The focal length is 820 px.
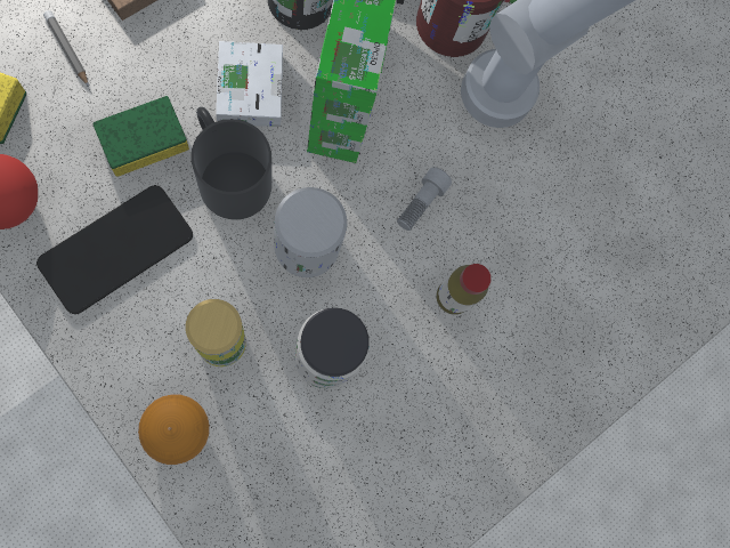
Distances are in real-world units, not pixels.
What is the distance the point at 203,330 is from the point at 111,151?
26.1 centimetres

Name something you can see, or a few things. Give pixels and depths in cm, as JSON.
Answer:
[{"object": "mug", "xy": [232, 167], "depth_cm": 94.3}, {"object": "can", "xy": [309, 231], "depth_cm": 82.8}, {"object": "bottle", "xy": [463, 288], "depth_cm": 84.6}, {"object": "box", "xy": [348, 77], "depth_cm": 76.9}]

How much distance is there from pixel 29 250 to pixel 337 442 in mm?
399

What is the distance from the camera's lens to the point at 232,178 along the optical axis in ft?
3.084

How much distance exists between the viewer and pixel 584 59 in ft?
3.366

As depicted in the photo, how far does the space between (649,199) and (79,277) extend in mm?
673

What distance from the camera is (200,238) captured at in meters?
0.926

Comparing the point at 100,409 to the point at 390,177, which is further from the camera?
the point at 390,177

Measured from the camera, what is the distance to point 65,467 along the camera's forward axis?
1602 millimetres

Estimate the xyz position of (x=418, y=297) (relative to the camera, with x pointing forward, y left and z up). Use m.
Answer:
(0.940, -0.061, -0.027)

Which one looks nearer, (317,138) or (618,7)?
(618,7)

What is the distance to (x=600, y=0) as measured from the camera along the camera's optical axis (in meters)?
0.697

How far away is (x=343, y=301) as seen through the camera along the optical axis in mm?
929

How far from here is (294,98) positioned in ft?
3.191

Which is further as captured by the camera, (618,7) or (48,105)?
(48,105)

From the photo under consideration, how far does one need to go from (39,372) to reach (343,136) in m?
1.031

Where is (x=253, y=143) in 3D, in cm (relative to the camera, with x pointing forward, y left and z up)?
(90.2, 12.2, 14.4)

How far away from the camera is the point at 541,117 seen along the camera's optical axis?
39.50 inches
